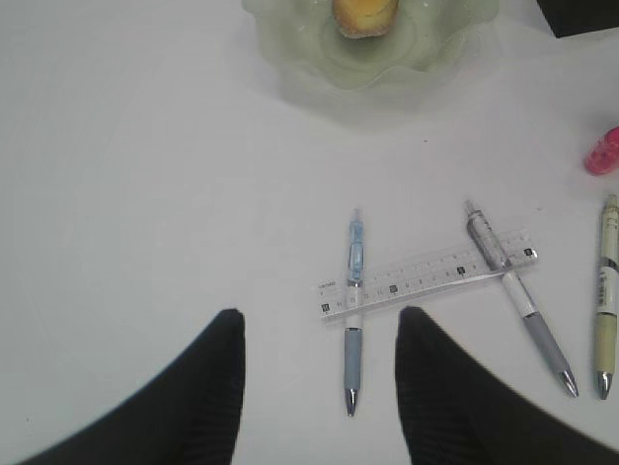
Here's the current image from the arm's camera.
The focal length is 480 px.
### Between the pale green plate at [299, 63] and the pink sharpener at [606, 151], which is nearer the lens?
the pink sharpener

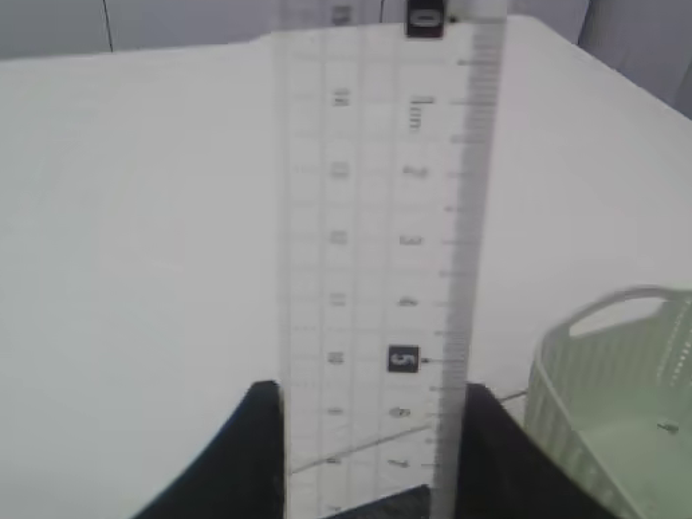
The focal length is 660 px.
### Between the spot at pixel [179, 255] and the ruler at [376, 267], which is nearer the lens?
the ruler at [376, 267]

